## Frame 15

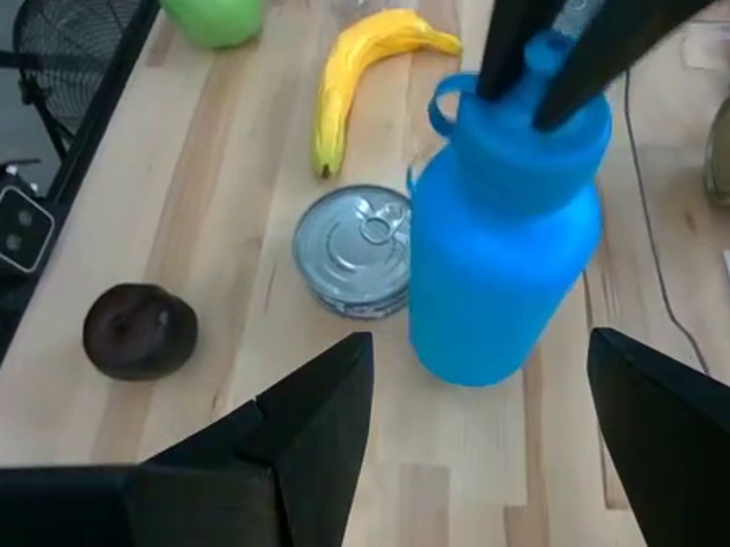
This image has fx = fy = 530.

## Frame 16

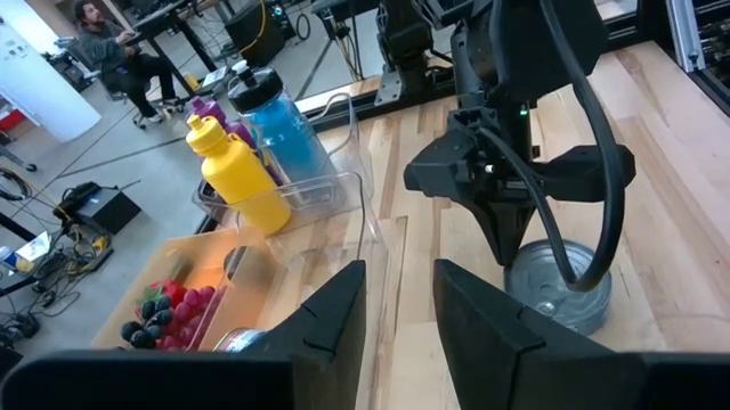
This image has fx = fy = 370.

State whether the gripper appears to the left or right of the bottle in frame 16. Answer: Right
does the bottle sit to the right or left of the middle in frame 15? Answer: Right
